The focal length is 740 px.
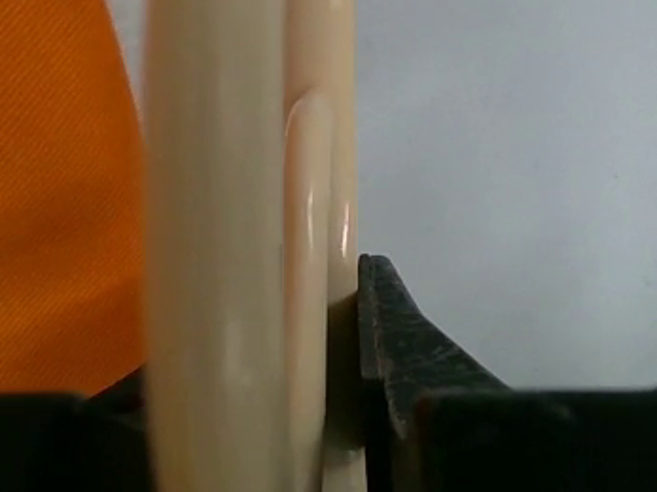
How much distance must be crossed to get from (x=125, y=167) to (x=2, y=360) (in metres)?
0.05

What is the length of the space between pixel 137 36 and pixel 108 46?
0.053 feet

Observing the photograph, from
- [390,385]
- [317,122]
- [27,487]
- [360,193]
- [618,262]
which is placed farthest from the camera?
[618,262]

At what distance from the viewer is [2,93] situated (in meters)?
0.16

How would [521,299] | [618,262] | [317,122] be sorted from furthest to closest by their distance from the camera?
[618,262]
[521,299]
[317,122]

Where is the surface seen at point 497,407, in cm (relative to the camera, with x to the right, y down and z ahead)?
(0.8, 0.7, 3.4)

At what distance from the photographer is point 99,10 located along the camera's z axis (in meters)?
0.17

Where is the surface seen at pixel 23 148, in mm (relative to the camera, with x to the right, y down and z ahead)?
(-66, -21, 162)

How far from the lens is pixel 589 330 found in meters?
0.37

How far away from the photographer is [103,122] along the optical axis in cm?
17.3

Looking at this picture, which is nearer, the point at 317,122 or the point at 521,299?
the point at 317,122

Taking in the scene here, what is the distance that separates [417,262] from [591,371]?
155 mm

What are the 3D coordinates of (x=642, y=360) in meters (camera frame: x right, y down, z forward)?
(0.177, 0.064, 0.415)

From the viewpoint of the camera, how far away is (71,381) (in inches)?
7.18

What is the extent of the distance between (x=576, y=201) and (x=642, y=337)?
11.7 centimetres

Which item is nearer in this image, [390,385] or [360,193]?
[390,385]

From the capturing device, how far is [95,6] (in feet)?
0.56

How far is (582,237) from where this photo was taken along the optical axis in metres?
0.35

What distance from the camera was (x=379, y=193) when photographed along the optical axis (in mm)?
256

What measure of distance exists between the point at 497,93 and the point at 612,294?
14.8cm

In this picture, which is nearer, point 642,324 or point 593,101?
point 593,101

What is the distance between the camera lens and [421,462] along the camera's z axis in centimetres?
3.3

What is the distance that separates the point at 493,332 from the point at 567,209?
0.07 m
